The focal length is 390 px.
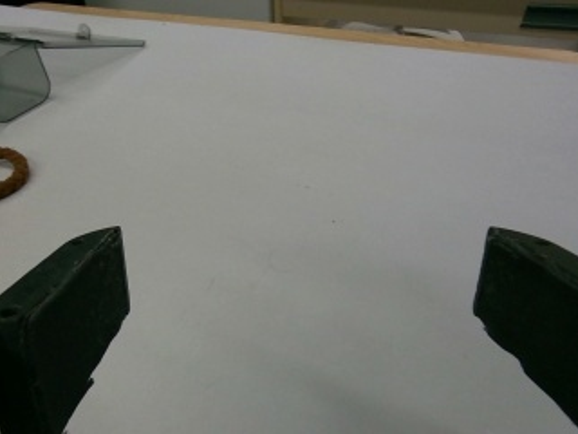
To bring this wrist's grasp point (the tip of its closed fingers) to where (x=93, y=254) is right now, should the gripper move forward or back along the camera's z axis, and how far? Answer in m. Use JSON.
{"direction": "back", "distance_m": 0.040}

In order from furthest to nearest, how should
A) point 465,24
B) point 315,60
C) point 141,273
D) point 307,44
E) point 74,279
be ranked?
1. point 465,24
2. point 307,44
3. point 315,60
4. point 141,273
5. point 74,279

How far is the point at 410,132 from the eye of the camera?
10.38 inches

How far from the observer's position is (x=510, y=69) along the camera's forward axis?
33.6cm

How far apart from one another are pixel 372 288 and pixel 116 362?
0.352ft

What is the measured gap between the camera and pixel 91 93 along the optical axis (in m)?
0.32

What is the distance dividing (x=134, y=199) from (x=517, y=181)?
0.21m

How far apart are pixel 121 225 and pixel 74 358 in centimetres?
14.5

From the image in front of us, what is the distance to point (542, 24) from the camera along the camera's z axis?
1.15 metres

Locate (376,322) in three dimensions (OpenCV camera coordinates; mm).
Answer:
(35, 42, 158)

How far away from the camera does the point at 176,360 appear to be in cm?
14.5

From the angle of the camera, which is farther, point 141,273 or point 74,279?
point 141,273

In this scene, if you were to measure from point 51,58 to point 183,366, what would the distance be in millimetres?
384

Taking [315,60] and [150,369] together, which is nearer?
[150,369]

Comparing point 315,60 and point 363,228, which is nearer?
point 363,228

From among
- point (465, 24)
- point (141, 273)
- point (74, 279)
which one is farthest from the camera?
point (465, 24)

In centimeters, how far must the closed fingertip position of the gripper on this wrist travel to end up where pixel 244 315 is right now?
6.2

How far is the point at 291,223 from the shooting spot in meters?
0.20

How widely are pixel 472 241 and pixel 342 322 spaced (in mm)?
79

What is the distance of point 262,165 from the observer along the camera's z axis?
0.24 m

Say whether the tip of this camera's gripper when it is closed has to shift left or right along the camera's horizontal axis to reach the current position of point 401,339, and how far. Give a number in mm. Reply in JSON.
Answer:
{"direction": "right", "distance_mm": 41}

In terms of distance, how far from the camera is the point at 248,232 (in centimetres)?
19.6

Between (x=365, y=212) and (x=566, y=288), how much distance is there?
13.6 cm

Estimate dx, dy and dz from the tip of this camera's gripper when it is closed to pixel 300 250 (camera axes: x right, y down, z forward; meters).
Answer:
(0.004, 0.009, 0.074)

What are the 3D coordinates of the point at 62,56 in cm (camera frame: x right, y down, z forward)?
(-23.3, -16.4, 38.7)

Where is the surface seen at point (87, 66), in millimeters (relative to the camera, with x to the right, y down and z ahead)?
(-196, -147, 369)

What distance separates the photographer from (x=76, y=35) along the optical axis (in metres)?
0.42
